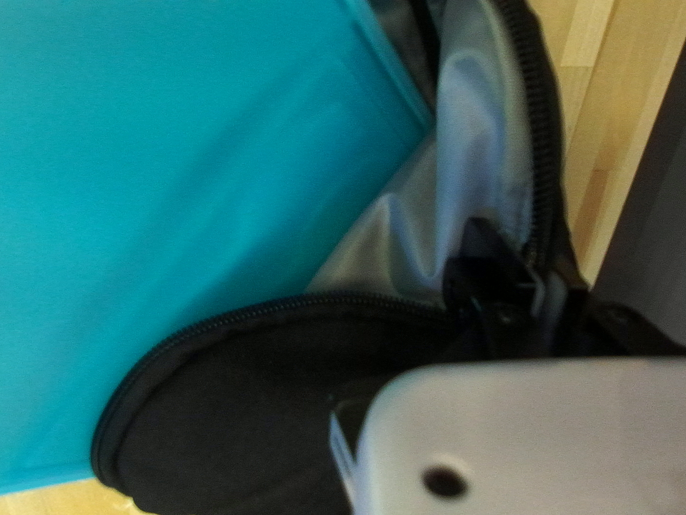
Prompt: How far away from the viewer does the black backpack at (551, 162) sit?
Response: 139 mm

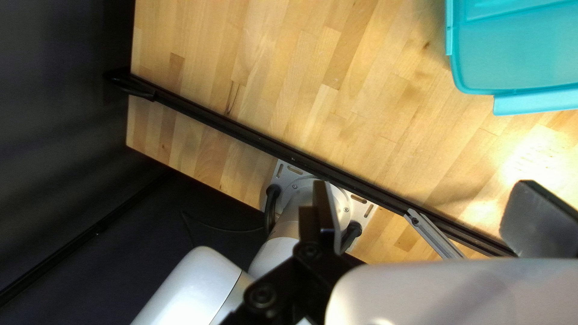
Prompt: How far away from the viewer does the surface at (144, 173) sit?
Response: 981 mm

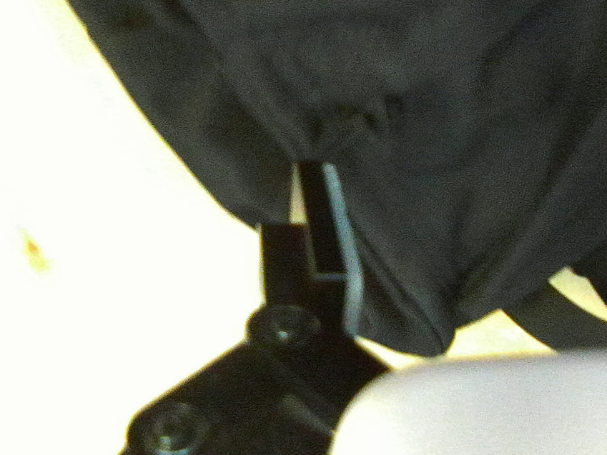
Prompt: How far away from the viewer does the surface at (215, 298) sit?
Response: 344 mm

